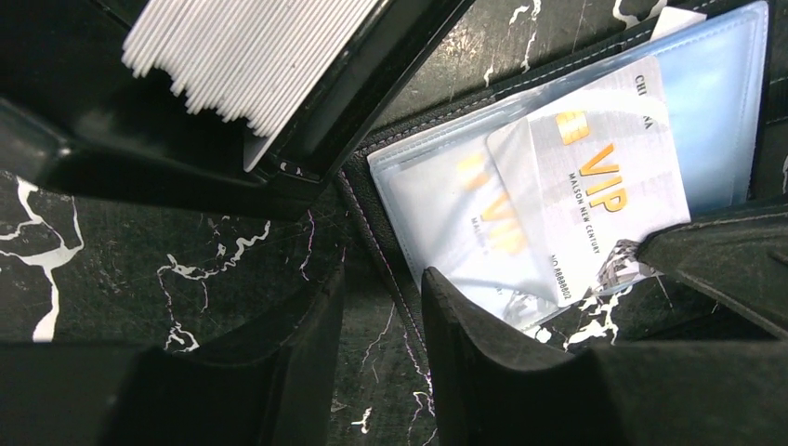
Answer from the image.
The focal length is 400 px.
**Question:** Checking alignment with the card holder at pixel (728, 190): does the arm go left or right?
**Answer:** right

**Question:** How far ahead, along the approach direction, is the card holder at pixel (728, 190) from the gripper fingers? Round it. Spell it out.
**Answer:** one inch

